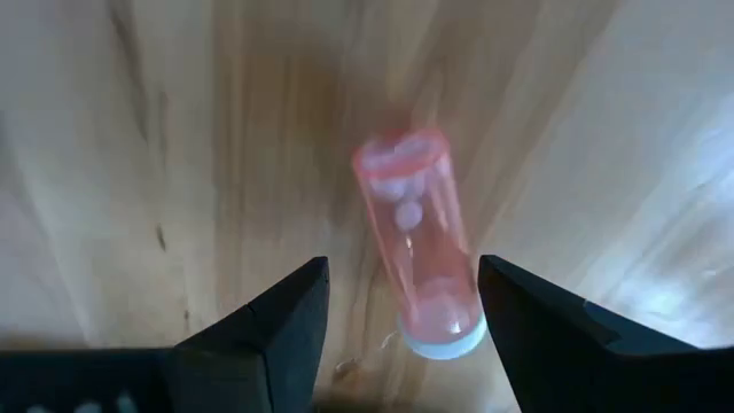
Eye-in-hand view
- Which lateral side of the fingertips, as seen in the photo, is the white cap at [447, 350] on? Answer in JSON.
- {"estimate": "right"}
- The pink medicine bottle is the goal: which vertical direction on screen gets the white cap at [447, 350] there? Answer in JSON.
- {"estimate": "up"}
